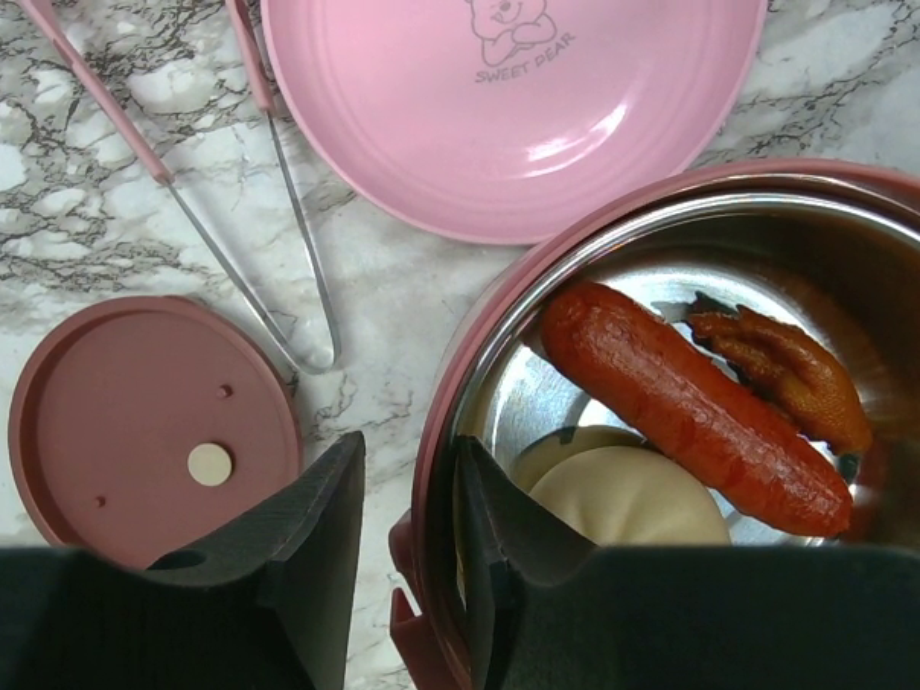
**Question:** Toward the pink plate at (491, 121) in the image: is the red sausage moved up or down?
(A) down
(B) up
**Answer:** B

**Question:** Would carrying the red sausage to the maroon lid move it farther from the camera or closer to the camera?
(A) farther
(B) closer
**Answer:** A

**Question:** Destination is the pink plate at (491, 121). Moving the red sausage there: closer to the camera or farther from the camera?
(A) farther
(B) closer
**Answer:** A

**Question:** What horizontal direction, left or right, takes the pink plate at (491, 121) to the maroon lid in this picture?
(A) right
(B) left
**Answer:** B

